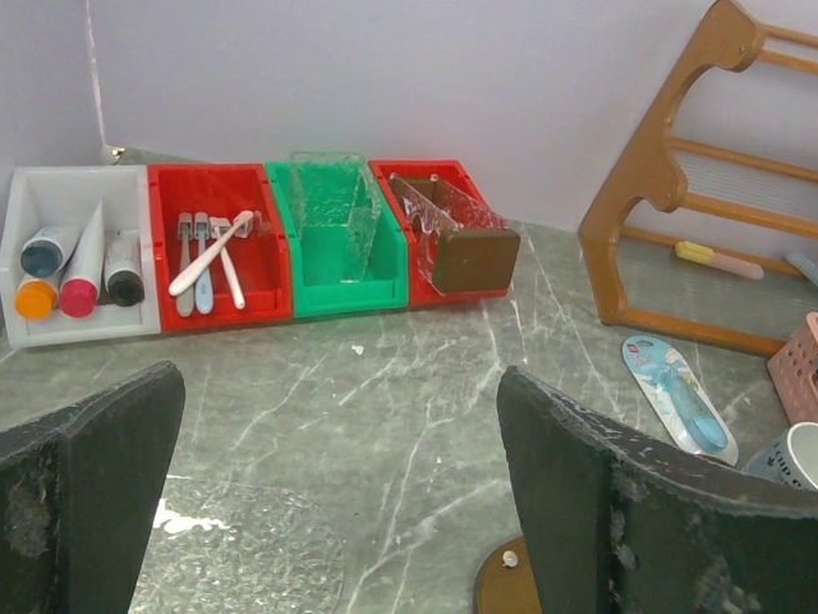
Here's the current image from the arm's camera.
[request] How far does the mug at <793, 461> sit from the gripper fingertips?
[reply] 39.7 centimeters from the fingertips.
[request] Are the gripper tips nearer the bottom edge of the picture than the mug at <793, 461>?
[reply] No.
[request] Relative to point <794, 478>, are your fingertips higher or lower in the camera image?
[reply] In the camera image, the fingertips appear higher than point <794, 478>.
